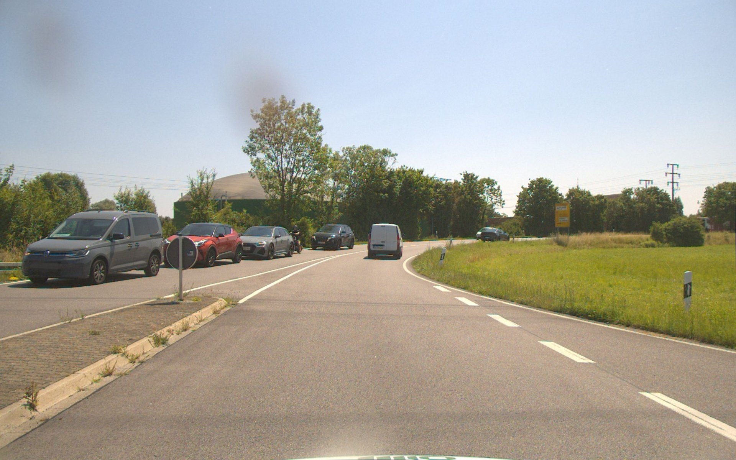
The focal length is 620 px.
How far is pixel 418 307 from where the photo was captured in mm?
12770

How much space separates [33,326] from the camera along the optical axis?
30.4ft

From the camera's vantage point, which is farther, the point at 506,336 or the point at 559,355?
the point at 506,336

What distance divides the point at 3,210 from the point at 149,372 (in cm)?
2522

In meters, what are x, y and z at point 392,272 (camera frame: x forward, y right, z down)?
(22.57, 0.67, 1.61)

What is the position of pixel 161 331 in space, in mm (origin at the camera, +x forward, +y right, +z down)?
(8574, -2950, 1385)

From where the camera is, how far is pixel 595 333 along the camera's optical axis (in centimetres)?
994

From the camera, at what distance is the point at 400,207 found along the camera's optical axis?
65.9 m

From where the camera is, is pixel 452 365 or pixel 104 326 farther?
pixel 104 326

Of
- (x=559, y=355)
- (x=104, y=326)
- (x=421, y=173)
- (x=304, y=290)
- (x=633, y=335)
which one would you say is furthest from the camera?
(x=421, y=173)

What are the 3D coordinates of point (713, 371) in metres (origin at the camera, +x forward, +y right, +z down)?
(7.29, 4.00, 1.63)

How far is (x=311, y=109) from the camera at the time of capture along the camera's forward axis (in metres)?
46.5

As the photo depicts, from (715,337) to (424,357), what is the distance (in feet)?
16.4

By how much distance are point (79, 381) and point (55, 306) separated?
21.1ft

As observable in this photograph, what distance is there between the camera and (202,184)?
114ft

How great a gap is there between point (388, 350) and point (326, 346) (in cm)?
85

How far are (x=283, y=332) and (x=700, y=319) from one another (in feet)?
22.0

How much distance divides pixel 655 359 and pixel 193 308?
24.1 feet

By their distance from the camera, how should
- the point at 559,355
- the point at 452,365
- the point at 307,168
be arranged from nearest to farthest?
the point at 452,365
the point at 559,355
the point at 307,168

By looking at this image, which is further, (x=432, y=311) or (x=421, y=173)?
(x=421, y=173)

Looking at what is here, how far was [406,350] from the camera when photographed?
8053 mm

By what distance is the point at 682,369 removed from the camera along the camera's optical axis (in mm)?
7329

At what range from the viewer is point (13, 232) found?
28.4m
